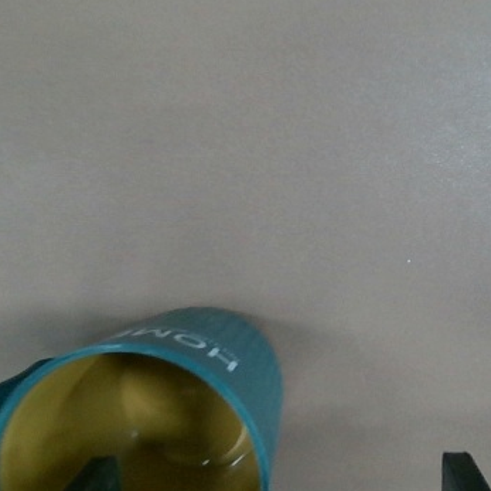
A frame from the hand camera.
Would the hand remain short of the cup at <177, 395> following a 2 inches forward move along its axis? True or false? True.
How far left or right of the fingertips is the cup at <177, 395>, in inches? Left by 1.9 inches.
